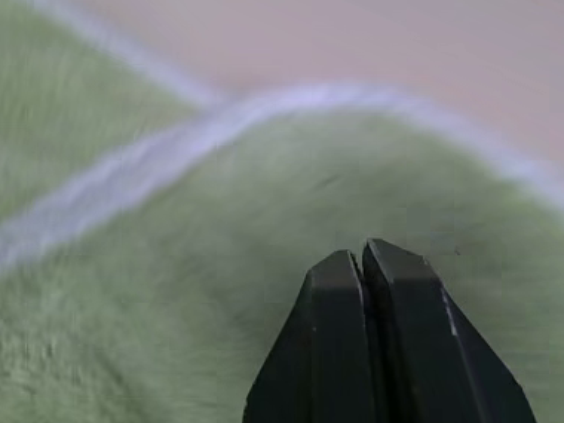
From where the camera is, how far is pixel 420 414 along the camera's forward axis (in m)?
0.059

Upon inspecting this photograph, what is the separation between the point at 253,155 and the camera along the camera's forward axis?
12.7cm

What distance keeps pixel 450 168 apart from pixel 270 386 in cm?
7.4

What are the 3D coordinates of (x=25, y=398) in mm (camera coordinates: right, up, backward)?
(-40, -30, -93)

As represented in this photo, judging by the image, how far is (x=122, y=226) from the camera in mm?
114

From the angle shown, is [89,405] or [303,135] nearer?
[89,405]

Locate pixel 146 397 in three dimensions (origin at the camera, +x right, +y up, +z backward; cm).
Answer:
(-2.2, -3.0, -9.4)

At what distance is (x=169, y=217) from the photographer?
0.116m

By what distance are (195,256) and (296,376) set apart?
0.157ft

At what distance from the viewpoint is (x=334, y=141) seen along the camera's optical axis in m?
0.130

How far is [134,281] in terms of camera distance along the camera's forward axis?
0.350 ft

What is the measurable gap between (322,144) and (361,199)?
0.65 inches

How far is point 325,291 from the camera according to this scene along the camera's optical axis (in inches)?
3.04

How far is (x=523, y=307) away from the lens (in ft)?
0.349

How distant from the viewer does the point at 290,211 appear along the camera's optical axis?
0.389ft

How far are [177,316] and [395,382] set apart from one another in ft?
0.159

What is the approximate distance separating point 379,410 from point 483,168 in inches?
3.05

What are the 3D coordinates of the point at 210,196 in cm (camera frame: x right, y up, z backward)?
(-1.4, 0.3, -12.0)
